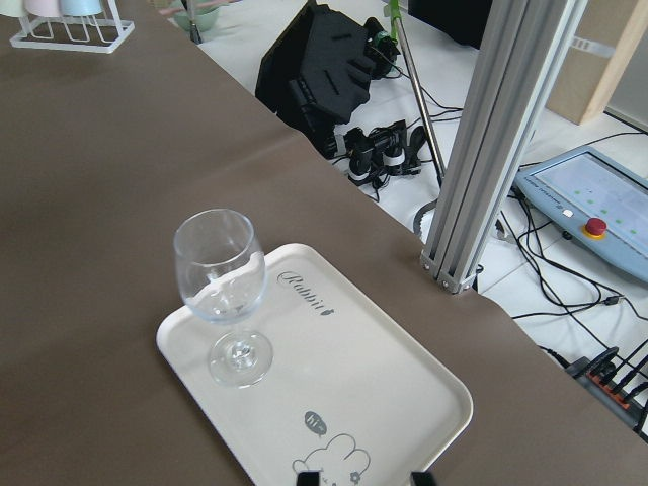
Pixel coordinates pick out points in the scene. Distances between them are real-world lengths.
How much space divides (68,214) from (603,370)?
2.509ft

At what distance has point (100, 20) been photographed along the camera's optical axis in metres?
1.067

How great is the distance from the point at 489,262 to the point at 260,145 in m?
0.425

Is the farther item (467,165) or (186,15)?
(186,15)

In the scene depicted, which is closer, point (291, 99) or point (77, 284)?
point (77, 284)

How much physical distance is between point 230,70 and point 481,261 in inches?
30.63

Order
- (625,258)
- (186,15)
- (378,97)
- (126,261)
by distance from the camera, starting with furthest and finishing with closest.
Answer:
1. (186,15)
2. (378,97)
3. (625,258)
4. (126,261)

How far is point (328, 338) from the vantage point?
0.541 meters

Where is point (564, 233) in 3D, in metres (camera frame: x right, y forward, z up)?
(0.403, 0.788, 0.014)

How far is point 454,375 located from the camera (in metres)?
0.513

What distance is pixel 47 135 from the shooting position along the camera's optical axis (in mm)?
796

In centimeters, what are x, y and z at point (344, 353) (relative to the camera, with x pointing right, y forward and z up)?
(2.2, 52.9, -12.7)

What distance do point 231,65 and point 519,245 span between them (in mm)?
819

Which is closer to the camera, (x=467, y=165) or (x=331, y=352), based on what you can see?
(x=467, y=165)

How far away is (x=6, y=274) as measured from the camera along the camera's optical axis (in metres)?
0.594

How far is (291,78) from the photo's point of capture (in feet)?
2.873

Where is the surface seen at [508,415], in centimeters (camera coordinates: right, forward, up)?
(19.0, 48.5, -18.0)

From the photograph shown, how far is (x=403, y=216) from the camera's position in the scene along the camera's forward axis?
0.824 meters

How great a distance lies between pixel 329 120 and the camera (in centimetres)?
89.8

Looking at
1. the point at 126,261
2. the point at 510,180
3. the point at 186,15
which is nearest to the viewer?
the point at 510,180

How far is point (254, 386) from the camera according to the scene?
500mm

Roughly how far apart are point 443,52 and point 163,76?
2.425ft

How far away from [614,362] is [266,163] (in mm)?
583
